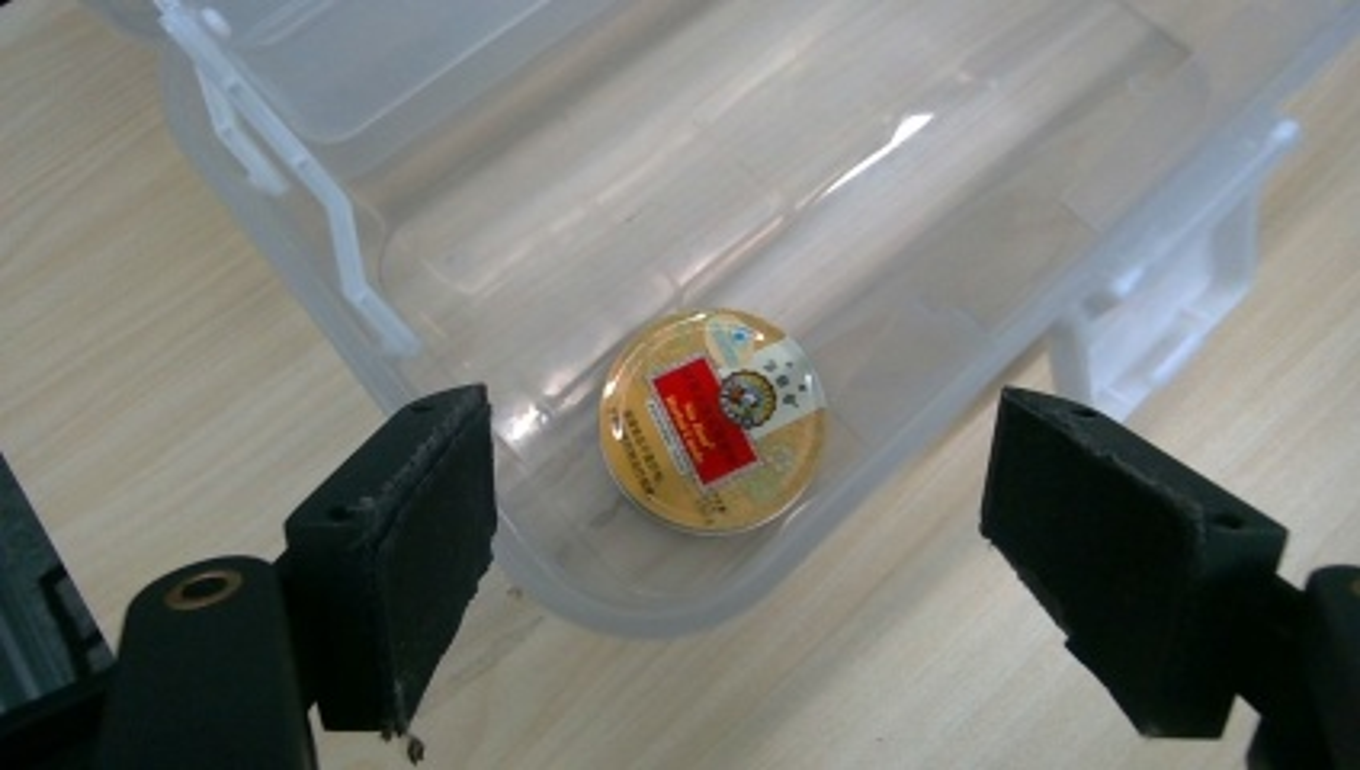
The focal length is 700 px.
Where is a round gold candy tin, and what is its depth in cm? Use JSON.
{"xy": [710, 402], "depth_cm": 21.4}
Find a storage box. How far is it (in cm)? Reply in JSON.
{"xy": [941, 181], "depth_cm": 26.4}
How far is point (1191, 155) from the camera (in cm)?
26.6
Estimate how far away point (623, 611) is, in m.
0.22
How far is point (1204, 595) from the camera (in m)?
0.07
